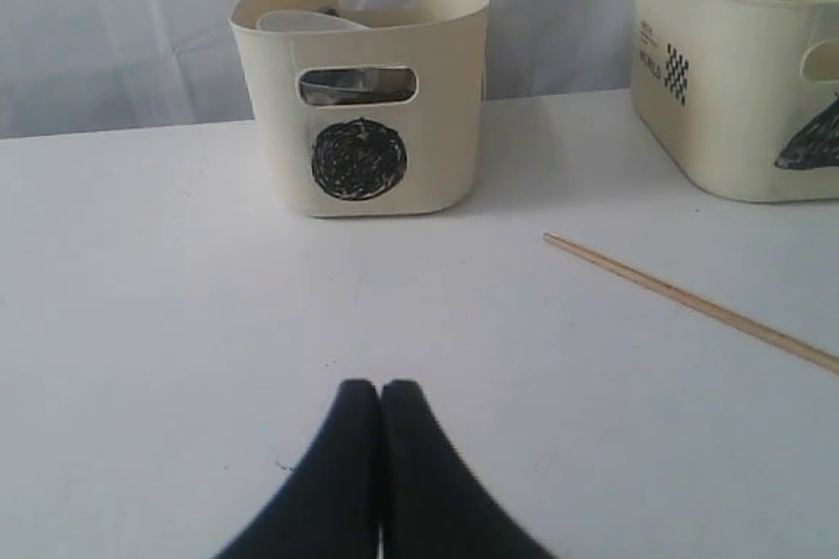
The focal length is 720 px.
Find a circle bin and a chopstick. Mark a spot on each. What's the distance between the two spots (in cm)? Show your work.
Circle bin: pixel (366, 111), depth ≈ 47.3 cm
Chopstick: pixel (801, 349), depth ≈ 37.4 cm
Offset across the image ≈ 26.5 cm
Depth offset = 47.3 - 37.4 = 9.9 cm
Distance = √(offset across the image² + depth offset²) = √(26.5² + 9.9²) = 28.3 cm
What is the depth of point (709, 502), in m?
0.300
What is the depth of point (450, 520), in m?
0.076
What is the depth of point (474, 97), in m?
0.488
